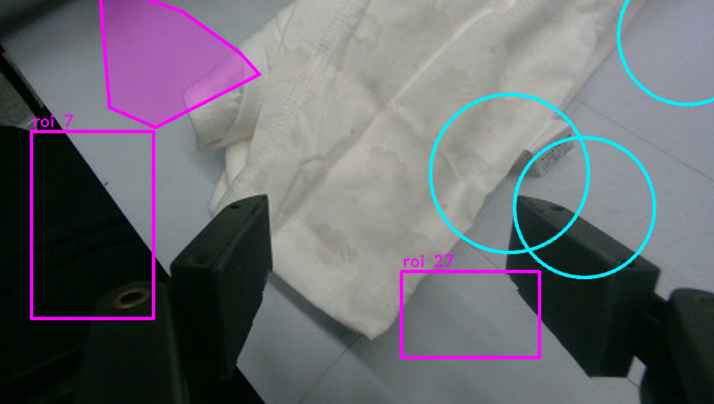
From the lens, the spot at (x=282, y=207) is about 15.2 centimeters away.
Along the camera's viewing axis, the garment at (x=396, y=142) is 15.7 centimeters out.
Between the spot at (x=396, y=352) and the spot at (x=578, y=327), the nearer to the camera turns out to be the spot at (x=578, y=327).
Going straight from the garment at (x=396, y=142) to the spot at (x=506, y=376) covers 10.3 centimeters.
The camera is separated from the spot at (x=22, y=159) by 24.9 centimeters.
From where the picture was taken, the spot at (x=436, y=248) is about 14.8 centimeters away.
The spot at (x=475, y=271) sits 15.7 centimeters from the camera.
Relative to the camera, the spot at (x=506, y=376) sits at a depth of 14.2 centimeters.
